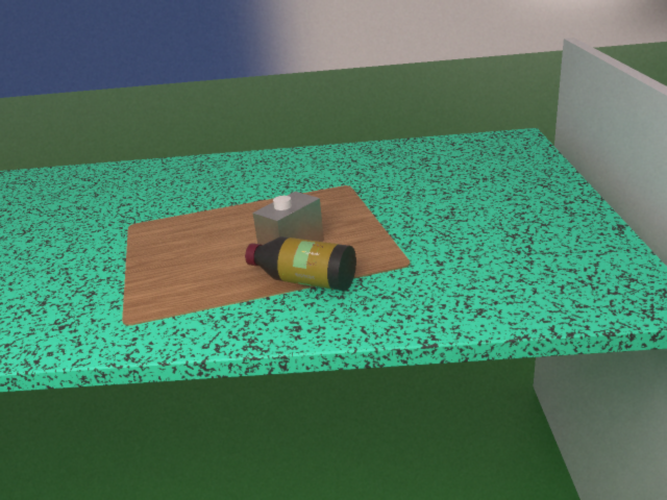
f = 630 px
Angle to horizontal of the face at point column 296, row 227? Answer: Approximately 90 degrees.
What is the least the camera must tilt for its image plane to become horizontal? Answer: Approximately 62 degrees.
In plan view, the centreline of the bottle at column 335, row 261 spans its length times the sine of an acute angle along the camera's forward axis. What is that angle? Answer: Approximately 24 degrees.
